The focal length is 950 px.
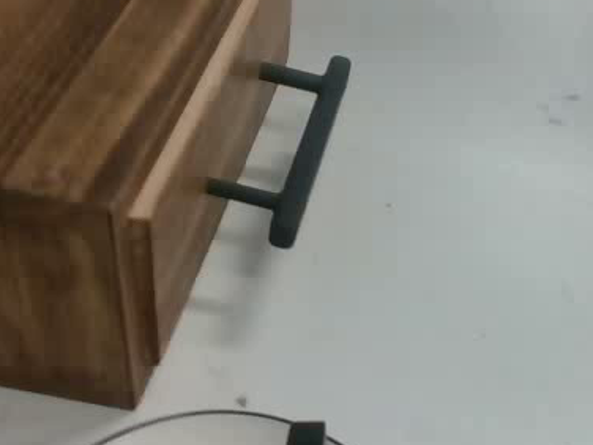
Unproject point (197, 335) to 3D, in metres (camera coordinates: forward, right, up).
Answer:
(0.548, -0.056, -0.065)

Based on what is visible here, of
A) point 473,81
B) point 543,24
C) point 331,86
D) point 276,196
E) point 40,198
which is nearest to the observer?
point 40,198

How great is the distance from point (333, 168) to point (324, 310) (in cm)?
14.1

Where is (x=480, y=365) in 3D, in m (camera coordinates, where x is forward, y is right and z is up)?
(0.543, 0.106, -0.083)

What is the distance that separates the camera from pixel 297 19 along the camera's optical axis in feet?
2.72

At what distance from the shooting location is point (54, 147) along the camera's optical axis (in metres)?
0.45

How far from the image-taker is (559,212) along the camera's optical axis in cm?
65.5

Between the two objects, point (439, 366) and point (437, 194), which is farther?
point (437, 194)

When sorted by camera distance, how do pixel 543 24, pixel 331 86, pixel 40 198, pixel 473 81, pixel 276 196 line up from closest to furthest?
pixel 40 198, pixel 276 196, pixel 331 86, pixel 473 81, pixel 543 24

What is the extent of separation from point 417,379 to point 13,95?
0.843 ft

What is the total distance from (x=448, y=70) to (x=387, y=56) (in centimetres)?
5.2

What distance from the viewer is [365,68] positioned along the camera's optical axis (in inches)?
30.67

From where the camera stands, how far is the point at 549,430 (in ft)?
1.67

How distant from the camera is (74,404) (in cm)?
50.7

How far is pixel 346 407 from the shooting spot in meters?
0.51

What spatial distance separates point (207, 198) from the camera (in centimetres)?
56.0

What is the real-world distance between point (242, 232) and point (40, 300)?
17.9cm

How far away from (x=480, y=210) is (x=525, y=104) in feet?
0.48

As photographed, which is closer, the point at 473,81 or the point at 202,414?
the point at 202,414

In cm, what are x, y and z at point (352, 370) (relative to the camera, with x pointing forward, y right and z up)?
(53.4, 3.1, -8.4)

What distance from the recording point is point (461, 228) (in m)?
0.64

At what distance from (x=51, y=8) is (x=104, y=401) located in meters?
0.21

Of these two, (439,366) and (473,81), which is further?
(473,81)
